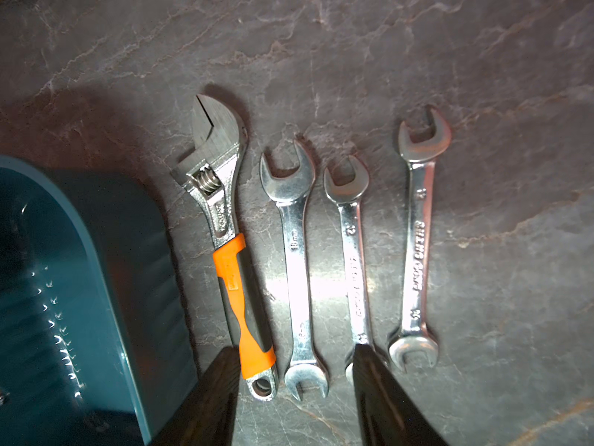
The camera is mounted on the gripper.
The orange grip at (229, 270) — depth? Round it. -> About 17 centimetres
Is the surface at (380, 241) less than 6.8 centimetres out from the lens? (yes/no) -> No
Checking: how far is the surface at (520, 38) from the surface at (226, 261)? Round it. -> About 19 centimetres
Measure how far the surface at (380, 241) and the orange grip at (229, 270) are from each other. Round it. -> About 10 centimetres
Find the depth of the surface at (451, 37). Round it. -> About 13 centimetres
